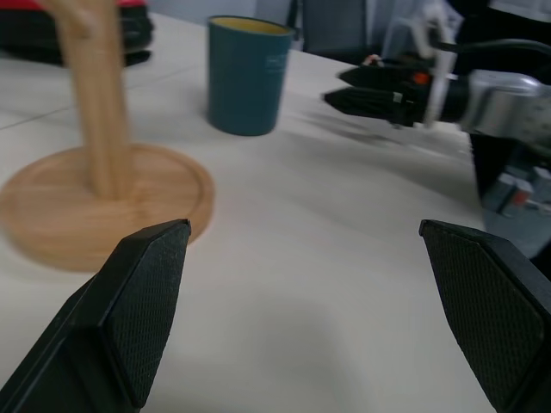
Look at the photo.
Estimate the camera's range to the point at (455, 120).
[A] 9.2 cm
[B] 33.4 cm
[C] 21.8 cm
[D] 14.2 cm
[B]

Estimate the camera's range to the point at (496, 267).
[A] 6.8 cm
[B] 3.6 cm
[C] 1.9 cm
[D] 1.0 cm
[A]

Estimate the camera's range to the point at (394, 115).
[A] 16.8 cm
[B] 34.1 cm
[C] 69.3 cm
[B]

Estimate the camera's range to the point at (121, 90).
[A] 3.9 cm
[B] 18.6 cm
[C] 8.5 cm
[B]

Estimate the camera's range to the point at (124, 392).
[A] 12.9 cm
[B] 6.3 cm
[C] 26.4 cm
[B]

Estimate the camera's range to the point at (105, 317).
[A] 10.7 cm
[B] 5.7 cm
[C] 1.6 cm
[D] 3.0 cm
[B]

